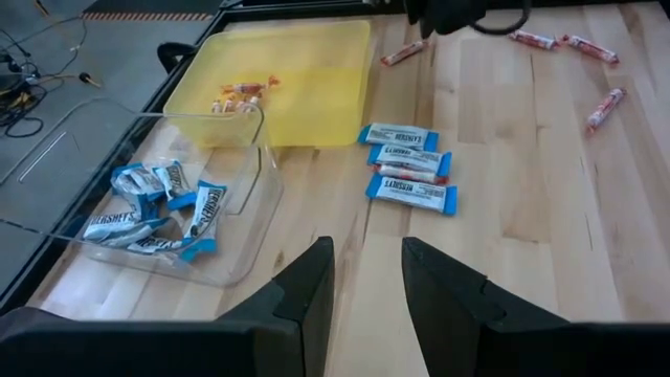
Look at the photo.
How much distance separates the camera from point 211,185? I'd estimate 0.407 m.
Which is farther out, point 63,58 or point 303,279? Point 63,58 is deeper.
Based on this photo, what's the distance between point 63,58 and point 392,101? About 3.236 m apart.
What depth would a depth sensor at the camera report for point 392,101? It's roughly 0.466 m from the lens.
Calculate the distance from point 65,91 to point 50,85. Around 0.201 m, point to point.
